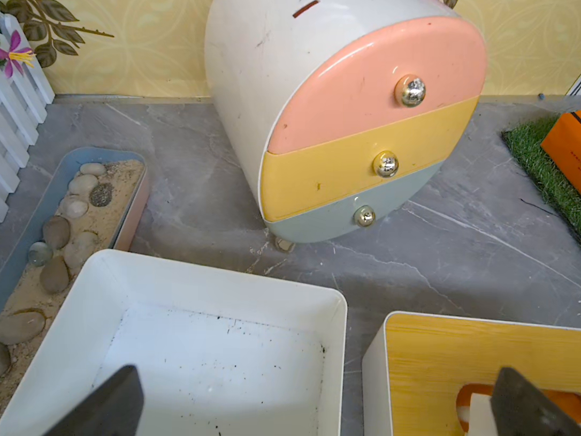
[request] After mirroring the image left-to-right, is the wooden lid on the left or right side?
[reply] left
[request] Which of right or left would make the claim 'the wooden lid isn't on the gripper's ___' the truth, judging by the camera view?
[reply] left
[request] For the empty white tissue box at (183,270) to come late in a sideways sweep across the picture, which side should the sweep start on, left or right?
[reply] right
